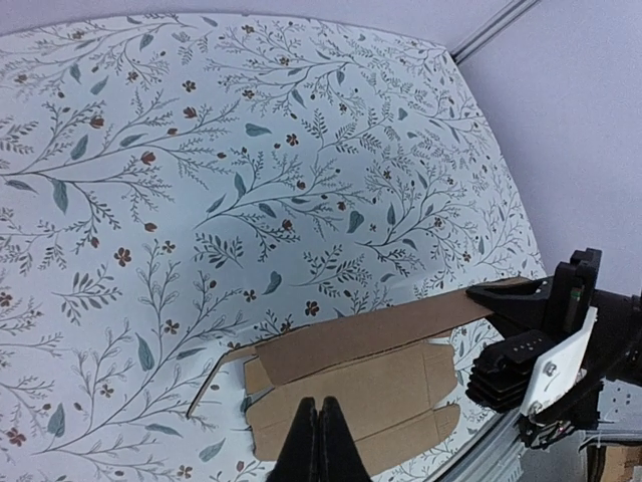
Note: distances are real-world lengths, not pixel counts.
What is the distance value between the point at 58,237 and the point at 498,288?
38.5 cm

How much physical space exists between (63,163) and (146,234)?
119 millimetres

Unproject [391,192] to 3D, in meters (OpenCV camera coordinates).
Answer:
(0.100, -0.059, 0.456)

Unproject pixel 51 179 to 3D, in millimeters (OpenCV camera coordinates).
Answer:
(-262, -56, 263)

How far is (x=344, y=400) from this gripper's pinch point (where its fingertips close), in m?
0.275

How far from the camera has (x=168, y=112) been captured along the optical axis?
0.339 meters

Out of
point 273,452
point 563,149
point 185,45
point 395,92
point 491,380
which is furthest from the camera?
point 563,149

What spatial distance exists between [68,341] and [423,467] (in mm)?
432

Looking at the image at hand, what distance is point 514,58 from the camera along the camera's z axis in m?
0.617

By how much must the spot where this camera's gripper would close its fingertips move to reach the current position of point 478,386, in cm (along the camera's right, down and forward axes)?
(8.2, 2.4, 5.7)

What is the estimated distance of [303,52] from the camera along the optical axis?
459 mm

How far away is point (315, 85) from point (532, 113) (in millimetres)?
513

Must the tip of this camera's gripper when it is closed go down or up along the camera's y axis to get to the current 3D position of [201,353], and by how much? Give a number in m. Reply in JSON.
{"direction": "down", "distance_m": 0.057}

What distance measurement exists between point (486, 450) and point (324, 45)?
0.686 metres

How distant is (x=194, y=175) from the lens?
1.102 ft

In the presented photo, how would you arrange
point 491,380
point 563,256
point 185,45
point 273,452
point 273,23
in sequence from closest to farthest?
1. point 491,380
2. point 273,452
3. point 185,45
4. point 273,23
5. point 563,256

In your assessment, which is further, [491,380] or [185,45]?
[185,45]

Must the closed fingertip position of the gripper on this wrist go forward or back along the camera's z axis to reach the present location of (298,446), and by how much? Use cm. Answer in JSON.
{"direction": "back", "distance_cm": 2.6}

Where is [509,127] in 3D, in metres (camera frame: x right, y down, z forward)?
(0.443, -0.252, 0.682)

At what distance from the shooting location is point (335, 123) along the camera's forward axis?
0.445 m

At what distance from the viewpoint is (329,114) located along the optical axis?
0.444 m

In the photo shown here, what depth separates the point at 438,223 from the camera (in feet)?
1.587

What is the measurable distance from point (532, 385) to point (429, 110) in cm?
52.6

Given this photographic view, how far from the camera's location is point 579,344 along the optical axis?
14.5cm

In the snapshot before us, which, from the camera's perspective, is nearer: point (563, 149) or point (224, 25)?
point (224, 25)

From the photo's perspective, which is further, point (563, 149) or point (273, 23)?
point (563, 149)

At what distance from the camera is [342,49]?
0.501 metres
